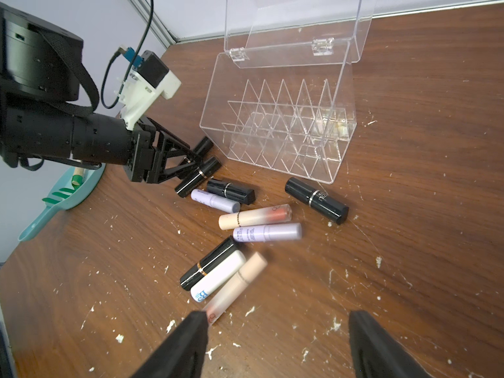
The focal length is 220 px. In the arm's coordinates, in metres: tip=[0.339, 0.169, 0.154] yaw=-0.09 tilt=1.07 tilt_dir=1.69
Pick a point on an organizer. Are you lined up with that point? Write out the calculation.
Organizer: pixel (315, 42)
Going straight down, the gripper lands at: (322, 333)
Offset right in the image ~ 0.042 m, after correcting for the viewing angle (in raw pixels, the point is left of the landing spot)
Offset up in the image ~ 0.237 m
Image right, in the arm's axes = (cos(yaw), sin(yaw)) = (cos(-0.09), sin(-0.09)) = (0.996, -0.090)
Image up, in the arm's axes = (-sin(yaw), cos(yaw)) = (0.090, 0.996)
Move = offset right * image right + offset up * image up = 0.042 * (0.996, -0.090) + 0.237 * (0.090, 0.996) = (0.063, 0.232) m
New position = tip + move = (0.339, 0.169) + (0.063, 0.232) = (0.402, 0.401) m
Distance to move = sqrt(0.063**2 + 0.232**2) = 0.240 m
Lined up (within 0.02 m)? 0.240 >= 0.02, so no
